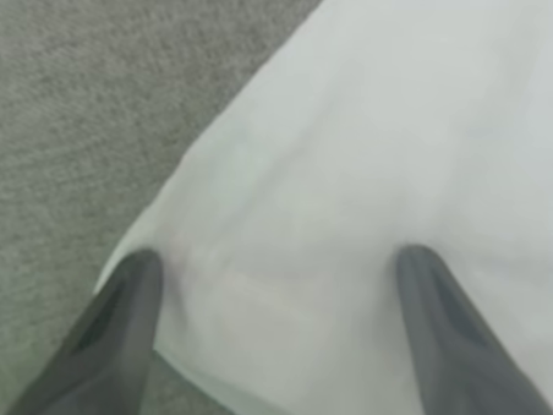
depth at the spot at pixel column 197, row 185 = 4.0 in
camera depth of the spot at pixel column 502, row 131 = 4.1 in
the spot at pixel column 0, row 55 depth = 4.0 in
